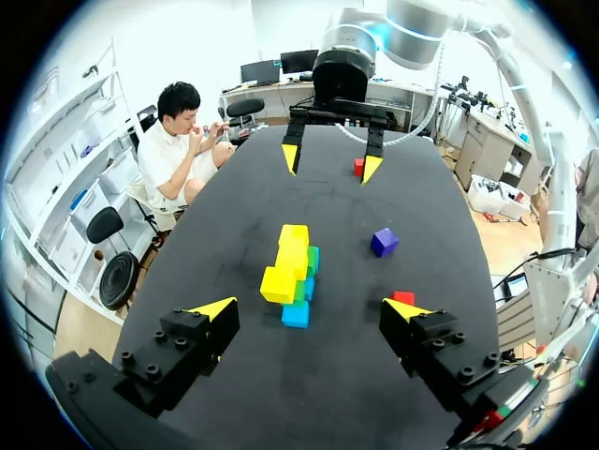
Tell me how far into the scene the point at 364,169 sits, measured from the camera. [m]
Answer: It's roughly 0.229 m from the lens.
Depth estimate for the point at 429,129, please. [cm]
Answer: It's 210.7 cm away.
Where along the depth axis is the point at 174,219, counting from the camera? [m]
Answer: Maybe 1.001 m.
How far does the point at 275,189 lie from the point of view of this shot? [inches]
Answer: Approximately 17.3 in.
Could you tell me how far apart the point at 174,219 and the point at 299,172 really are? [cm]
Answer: Close to 95.6 cm.
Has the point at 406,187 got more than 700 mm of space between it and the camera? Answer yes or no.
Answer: no
